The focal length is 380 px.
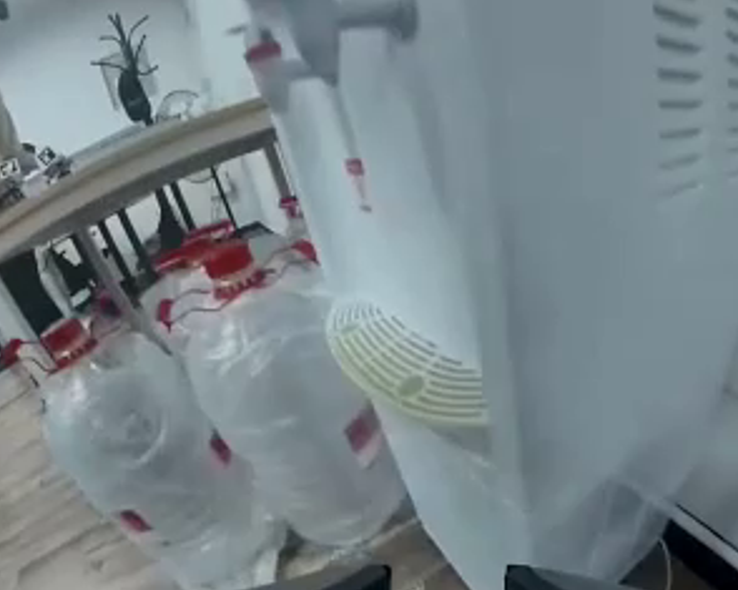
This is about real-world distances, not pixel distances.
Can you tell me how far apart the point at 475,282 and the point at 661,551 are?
556 millimetres

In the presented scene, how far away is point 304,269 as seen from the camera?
0.495 m

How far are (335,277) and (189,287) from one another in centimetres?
28.2

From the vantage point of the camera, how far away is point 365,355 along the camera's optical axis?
28.0 cm

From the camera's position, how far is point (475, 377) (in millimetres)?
203

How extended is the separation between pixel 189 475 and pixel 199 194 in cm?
329.3

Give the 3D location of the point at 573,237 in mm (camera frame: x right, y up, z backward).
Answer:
(71, 23, -124)

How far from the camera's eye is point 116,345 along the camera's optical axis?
522 millimetres

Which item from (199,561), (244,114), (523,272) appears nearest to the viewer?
(523,272)

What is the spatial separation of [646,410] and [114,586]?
3.376ft

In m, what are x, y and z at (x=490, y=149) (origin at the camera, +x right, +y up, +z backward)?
(0.034, 0.044, -0.108)

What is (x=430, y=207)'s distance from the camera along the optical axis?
202mm

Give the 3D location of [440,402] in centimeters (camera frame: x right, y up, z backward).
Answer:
(3.9, -5.9, -20.2)

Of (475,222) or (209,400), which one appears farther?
(209,400)

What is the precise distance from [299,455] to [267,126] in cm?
77.7

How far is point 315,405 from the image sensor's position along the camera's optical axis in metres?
0.482

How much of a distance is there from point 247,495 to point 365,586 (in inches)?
24.10

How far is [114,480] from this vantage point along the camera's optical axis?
45.9 centimetres

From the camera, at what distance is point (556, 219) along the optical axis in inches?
4.72

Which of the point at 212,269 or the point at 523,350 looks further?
the point at 212,269

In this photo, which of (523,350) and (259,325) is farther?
(259,325)

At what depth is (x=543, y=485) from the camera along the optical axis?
163 millimetres

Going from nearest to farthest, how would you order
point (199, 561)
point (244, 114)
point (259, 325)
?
point (259, 325) → point (199, 561) → point (244, 114)
